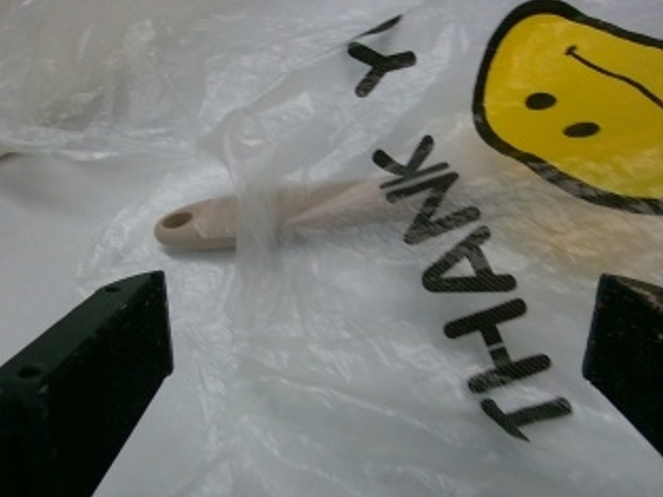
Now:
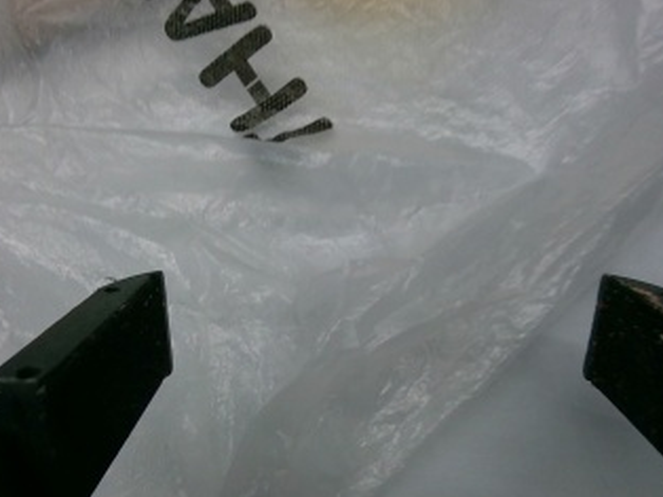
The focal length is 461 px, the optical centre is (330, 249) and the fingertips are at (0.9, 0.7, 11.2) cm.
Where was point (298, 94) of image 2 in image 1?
[540, 367]
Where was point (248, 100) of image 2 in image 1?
[486, 359]
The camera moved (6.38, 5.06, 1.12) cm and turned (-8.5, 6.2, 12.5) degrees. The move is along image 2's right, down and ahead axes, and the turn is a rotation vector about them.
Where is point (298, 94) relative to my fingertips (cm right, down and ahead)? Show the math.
In image 1: (540, 367)
Lens distortion: small
Without the rotation = (540, 367) rotated by (8.5, -6.2, -12.5) degrees = (491, 254)
Shift in x = 491 - 298 = 193 px
Pixels from centre = 491 - 330 = 161 px
Depth = (focal length * move right - pixels from centre * move ahead) / shift = (461 * 6.38 - 161 * 1.12) / 193 = (2941.18 - 180.32) / 193 = 2760.86 / 193 = 14.3 cm
Right of the camera = (x - centre x) * depth / focal length = (298 - 330) * 14.3 / 461 = -1.0 cm
Down from the camera = (y - centre y) * depth / focal length = (94 - 249) * 14.3 / 461 = -4.8 cm
Offset = (right, down, depth) - fingertips = (-1.0, -4.8, 14.3) - (0.9, 0.7, 11.2) = (-1.9, -5.5, 3.1) cm
Between the fingers? no
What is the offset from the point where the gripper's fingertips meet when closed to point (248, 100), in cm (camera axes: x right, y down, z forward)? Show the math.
In image 1: (486, 359)
Lens distortion: small
Without the rotation = (486, 359) rotated by (8.5, -6.2, -12.5) degrees = (442, 258)
Shift in x = 442 - 248 = 194 px
Pixels from centre = 442 - 330 = 112 px
Depth = (focal length * move right - pixels from centre * move ahead) / shift = (461 * 6.38 - 112 * 1.12) / 194 = (2941.18 - 125.44) / 194 = 2815.74 / 194 = 14.5 cm
Right of the camera = (x - centre x) * depth / focal length = (248 - 330) * 14.5 / 461 = -2.6 cm
Down from the camera = (y - centre y) * depth / focal length = (100 - 249) * 14.5 / 461 = -4.7 cm
Offset = (right, down, depth) - fingertips = (-2.6, -4.7, 14.5) - (0.9, 0.7, 11.2) = (-3.5, -5.4, 3.3) cm
Between the fingers? no
